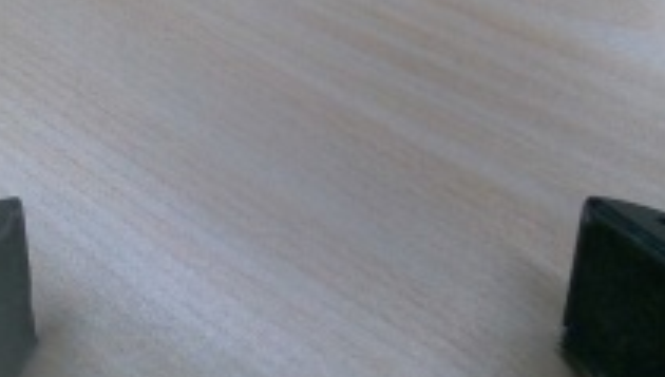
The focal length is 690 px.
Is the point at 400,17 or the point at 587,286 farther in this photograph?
the point at 400,17

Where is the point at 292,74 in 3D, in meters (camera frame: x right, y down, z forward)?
(-0.008, -0.021, 0.127)

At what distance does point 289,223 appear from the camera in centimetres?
11.3

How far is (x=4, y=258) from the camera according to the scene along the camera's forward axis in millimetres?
79

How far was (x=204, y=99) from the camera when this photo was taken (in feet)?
0.402

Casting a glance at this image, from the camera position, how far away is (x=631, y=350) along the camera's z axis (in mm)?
82

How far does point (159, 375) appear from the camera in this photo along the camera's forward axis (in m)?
0.099

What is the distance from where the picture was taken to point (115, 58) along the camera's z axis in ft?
0.411

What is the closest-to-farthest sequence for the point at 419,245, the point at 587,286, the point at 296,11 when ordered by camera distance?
the point at 587,286 < the point at 419,245 < the point at 296,11

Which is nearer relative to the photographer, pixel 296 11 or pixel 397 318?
pixel 397 318

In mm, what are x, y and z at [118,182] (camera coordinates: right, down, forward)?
(-36, -1, 113)

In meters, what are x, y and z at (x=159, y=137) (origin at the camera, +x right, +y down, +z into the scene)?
(-0.030, -0.009, 0.118)

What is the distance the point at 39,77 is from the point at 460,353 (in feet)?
0.286

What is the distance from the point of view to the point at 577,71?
0.134 m

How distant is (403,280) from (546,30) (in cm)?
6.0

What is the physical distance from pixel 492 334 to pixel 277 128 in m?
0.049

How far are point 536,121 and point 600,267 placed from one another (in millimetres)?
46

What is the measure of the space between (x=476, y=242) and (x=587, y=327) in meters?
0.025

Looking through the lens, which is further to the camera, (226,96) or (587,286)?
(226,96)

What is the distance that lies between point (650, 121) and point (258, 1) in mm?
75

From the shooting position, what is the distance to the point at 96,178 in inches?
4.44

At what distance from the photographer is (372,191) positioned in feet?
0.384

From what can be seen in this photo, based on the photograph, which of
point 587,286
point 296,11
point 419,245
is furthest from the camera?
point 296,11
